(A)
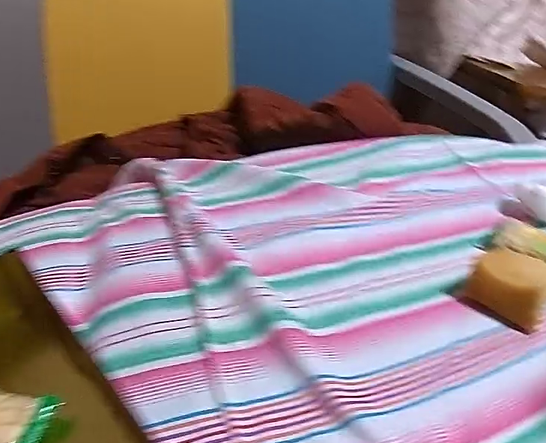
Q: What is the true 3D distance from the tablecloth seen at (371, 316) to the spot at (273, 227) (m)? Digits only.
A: 0.127
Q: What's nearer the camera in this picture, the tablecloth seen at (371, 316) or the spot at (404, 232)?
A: tablecloth seen at (371, 316)
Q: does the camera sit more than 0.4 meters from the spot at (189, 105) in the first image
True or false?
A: True
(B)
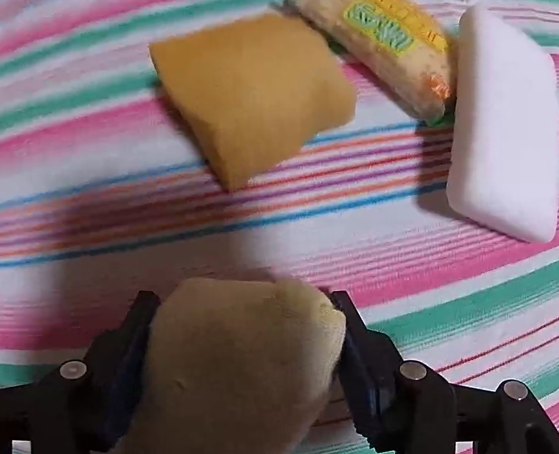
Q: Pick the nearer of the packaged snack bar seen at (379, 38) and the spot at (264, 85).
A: spot at (264, 85)
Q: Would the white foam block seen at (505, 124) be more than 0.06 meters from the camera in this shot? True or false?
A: True
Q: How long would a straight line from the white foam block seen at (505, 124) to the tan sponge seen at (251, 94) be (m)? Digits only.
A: 0.105
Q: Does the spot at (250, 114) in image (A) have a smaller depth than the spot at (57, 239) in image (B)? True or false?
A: False
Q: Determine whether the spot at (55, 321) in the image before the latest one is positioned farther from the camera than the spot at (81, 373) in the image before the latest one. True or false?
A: True
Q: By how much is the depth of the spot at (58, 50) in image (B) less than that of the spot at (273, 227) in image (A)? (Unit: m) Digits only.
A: 0.216
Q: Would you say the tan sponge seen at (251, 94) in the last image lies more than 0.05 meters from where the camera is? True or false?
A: True
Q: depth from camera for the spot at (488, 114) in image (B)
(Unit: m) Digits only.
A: 0.127
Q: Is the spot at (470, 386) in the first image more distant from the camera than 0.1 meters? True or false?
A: True
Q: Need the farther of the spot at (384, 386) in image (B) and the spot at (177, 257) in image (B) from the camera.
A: spot at (177, 257) in image (B)
